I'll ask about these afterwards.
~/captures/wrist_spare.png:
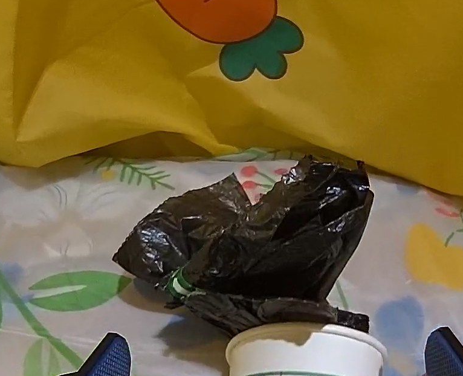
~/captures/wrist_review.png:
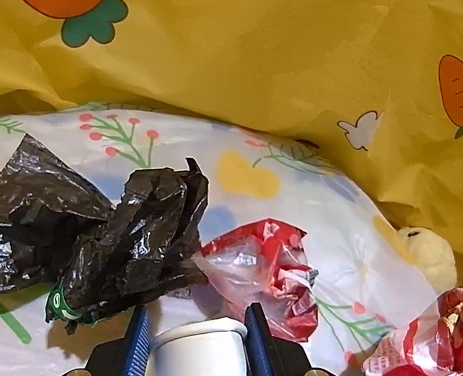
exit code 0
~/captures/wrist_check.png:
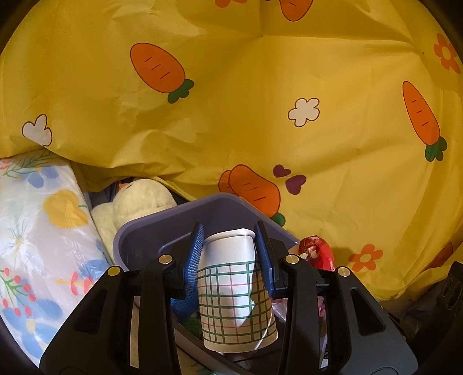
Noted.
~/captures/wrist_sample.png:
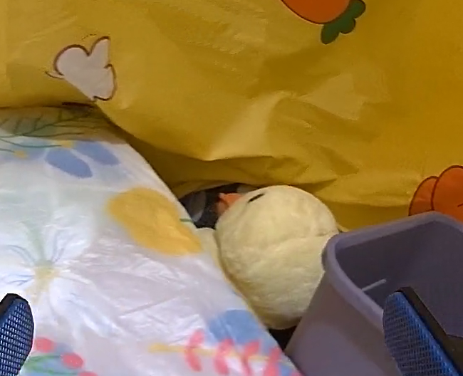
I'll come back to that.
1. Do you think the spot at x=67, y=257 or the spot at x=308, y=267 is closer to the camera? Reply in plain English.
the spot at x=67, y=257
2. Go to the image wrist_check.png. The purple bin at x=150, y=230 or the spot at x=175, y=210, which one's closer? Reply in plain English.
Pretty sure it's the purple bin at x=150, y=230.
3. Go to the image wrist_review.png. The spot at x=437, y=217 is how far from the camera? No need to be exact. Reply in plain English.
59 cm or so.
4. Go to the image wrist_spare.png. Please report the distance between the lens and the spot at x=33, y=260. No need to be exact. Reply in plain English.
Maybe 19 cm.
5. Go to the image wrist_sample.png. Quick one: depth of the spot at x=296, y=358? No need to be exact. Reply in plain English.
26 cm or so.
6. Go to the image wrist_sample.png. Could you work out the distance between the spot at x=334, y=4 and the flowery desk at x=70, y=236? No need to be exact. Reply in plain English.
Close to 36 cm.
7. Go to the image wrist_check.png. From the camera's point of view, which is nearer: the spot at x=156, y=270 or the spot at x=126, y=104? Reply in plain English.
The spot at x=156, y=270, it seems.
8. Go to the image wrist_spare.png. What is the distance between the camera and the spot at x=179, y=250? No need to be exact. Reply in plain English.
About 18 cm.
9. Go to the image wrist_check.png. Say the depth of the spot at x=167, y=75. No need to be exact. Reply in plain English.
29 cm, roughly.
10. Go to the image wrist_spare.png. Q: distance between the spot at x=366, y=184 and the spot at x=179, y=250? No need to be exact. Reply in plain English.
About 11 cm, straight-line.
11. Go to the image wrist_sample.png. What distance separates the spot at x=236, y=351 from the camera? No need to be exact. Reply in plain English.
Roughly 26 cm from the viewpoint.
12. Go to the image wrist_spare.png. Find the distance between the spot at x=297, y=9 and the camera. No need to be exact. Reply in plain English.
I'd say 25 cm.
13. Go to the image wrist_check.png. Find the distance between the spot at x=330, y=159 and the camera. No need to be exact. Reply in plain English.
30 cm from the camera.
